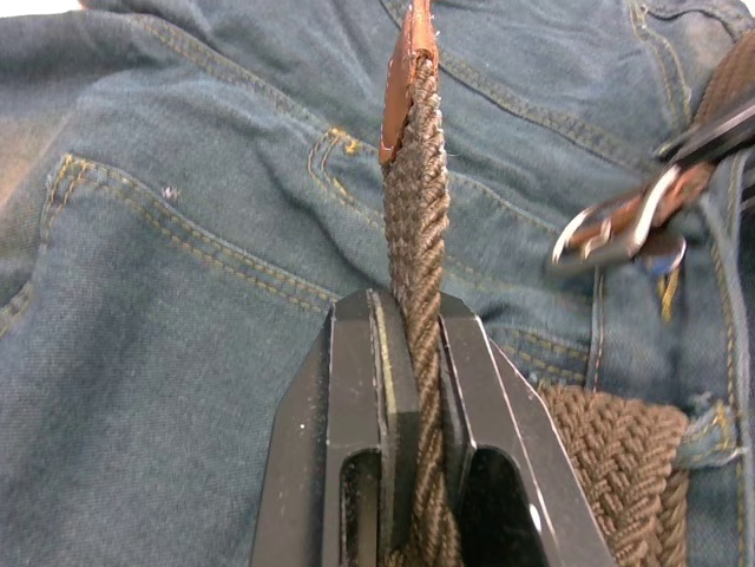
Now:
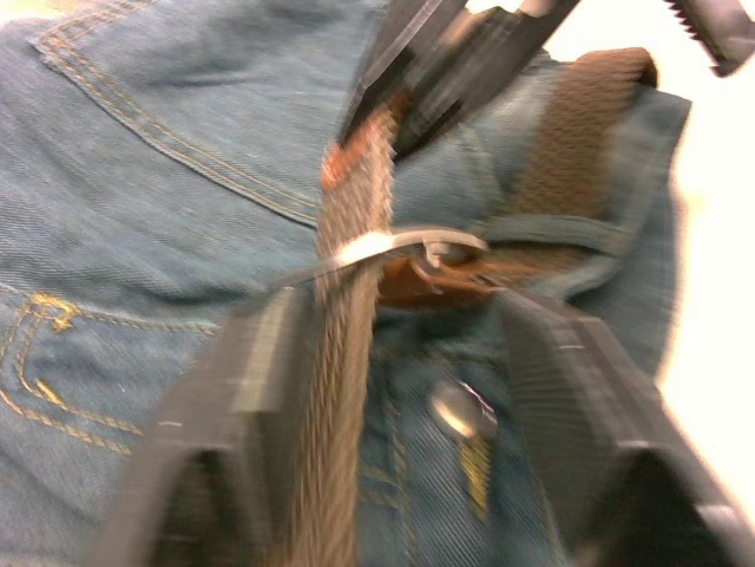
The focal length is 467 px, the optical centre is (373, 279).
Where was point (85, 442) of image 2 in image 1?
[366, 220]
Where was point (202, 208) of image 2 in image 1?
[447, 93]
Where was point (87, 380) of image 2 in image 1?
[368, 183]
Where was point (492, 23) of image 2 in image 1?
out of view
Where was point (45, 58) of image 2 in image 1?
out of view
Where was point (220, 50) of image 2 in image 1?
out of view
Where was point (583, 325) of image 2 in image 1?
on the gripper
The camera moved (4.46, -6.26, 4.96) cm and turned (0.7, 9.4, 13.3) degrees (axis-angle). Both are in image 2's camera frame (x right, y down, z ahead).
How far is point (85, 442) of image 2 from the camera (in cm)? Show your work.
Match in image 1: (366, 220)
Lens distortion: small
Without the rotation = (366, 220) rotated by (-0.7, -9.4, -13.3) degrees = (276, 237)
Shift in y = 237 − 442 = -205 px
Pixels from centre = 237 − 279 = -42 px
Depth = (focal length × move down − pixels from centre × move ahead) ÷ shift = (467 × (-6.26) − (-42) × 4.96) ÷ (-205) = (-2923.42 − (-208.32)) ÷ (-205) = -2715.1 ÷ (-205) = 13.2 cm
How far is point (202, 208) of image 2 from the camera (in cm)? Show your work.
Match in image 1: (447, 93)
Lens distortion: small
Without the rotation = (447, 93) rotated by (-0.7, -9.4, -13.3) degrees = (327, 97)
Shift in x = 327 − 202 = 125 px
Pixels from centre = 327 − 373 = -46 px
Depth = (focal length × move right − pixels from centre × move ahead) ÷ shift = (467 × 4.46 − (-46) × 4.96) ÷ 125 = (2082.82 − (-228.16)) ÷ 125 = 2310.98 ÷ 125 = 18.5 cm
